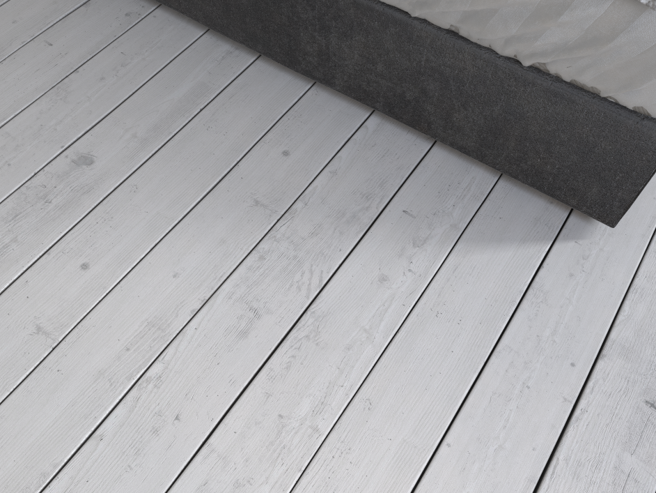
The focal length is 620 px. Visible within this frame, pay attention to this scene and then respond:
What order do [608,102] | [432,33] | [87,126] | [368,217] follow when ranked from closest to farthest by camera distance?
[608,102]
[432,33]
[368,217]
[87,126]

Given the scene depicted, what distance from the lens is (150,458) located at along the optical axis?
1.08 meters

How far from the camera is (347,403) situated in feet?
3.71

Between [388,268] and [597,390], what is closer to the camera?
[597,390]

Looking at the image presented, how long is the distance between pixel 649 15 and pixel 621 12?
0.13ft

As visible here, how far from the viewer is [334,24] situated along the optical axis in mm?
1334

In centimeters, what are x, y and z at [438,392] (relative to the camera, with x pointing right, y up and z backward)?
(20, -27, -114)

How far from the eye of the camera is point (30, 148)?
1434mm

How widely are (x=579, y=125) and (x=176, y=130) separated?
35.2 inches

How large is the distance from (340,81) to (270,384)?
730mm

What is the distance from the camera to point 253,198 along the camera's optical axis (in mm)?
1374

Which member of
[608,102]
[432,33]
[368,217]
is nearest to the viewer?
[608,102]

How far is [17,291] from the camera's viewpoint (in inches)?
48.8

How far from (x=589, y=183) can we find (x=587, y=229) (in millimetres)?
139

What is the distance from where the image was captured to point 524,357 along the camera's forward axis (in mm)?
1183

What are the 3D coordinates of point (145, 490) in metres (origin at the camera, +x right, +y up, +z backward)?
(-0.31, -0.41, -1.05)

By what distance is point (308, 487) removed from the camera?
1054 millimetres

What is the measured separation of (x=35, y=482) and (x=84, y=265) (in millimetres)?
421

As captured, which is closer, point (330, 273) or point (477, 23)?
point (477, 23)

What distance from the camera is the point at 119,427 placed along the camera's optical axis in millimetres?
1101

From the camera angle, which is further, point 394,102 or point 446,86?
point 394,102

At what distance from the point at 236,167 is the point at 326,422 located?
620 mm

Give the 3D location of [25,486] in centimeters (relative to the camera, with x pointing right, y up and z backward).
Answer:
(-51, -40, -105)
